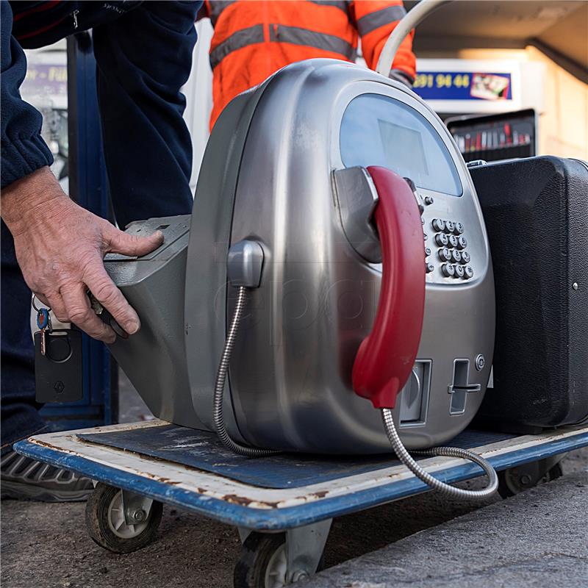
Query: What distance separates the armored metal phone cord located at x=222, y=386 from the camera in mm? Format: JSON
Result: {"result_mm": 1009}
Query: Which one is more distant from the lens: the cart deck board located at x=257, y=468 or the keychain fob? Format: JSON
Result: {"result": "keychain fob"}
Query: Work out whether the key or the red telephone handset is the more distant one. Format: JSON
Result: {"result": "key"}
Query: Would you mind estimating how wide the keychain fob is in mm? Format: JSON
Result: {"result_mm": 53}
